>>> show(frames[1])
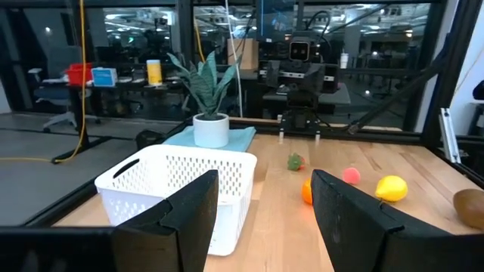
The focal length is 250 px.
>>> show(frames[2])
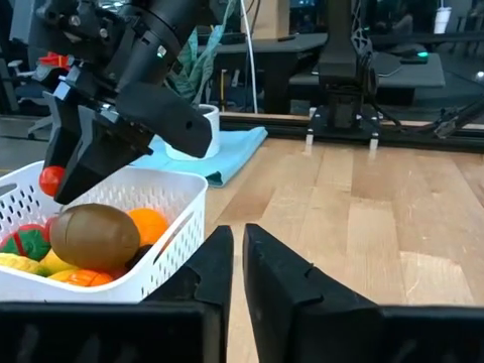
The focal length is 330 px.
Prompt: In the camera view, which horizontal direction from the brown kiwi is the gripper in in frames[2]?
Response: Right

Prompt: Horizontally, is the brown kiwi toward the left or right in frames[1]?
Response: Right

